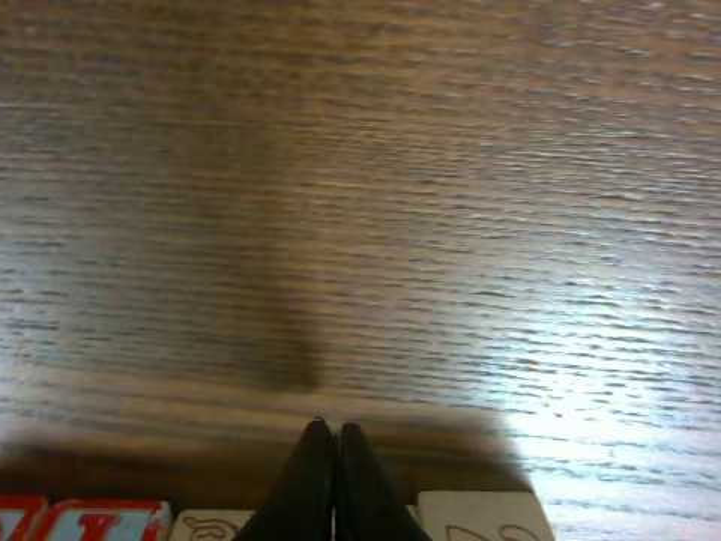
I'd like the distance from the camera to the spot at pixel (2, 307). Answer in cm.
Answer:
9.6 centimeters
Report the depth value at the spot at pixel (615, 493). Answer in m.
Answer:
0.122 meters
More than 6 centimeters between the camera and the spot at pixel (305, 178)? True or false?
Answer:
true
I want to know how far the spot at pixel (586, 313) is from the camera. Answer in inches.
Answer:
3.9 inches
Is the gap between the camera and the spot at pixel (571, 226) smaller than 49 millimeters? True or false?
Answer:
false
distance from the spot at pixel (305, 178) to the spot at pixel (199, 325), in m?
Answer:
0.038 meters
